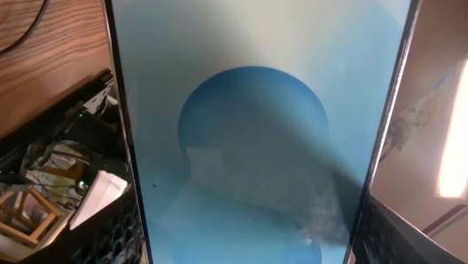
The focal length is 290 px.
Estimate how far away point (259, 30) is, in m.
0.068
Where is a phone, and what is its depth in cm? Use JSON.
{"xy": [261, 31], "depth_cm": 6.8}
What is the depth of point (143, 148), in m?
0.082
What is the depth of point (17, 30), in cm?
25.2
